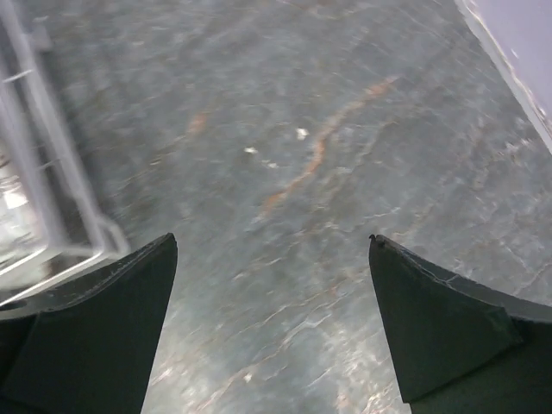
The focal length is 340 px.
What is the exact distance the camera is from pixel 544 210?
272 mm

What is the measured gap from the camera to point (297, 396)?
25.6 centimetres

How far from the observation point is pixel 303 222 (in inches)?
11.04

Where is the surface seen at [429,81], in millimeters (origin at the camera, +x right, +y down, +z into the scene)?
(137, -113, 298)

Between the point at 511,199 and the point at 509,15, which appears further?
the point at 509,15

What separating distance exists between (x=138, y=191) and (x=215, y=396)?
0.179 meters

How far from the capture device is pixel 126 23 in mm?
326

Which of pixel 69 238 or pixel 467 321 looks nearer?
pixel 467 321

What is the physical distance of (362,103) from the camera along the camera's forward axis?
0.298 m

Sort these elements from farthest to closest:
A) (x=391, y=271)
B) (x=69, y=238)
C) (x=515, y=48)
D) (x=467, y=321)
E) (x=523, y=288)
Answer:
(x=515, y=48) → (x=523, y=288) → (x=69, y=238) → (x=391, y=271) → (x=467, y=321)

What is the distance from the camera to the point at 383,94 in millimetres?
298

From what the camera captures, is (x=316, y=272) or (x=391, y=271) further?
(x=316, y=272)

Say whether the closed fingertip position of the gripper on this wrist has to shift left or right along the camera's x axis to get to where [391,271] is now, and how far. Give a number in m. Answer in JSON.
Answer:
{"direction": "right", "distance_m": 0.043}

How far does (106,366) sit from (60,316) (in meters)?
0.027

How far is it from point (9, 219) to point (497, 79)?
37.4 cm

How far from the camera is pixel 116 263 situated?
0.106 metres

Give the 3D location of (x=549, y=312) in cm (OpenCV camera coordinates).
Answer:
(5.7, 2.2, 6.9)

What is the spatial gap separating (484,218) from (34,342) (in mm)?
302

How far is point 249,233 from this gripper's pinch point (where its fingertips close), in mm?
133

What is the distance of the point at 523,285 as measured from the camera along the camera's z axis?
26.2cm

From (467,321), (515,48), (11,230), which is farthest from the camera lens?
(515,48)

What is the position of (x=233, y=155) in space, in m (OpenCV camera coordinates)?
(-0.037, -0.046, 0.295)

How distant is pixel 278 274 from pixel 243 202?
0.220 ft

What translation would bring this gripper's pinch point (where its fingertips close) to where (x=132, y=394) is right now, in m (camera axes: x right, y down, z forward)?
(-0.043, 0.041, -0.046)

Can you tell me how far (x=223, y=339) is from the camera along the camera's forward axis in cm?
26.6

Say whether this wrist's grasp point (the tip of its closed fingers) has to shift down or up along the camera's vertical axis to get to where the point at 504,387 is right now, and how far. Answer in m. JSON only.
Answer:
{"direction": "down", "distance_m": 0.019}

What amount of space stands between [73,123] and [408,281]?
322mm
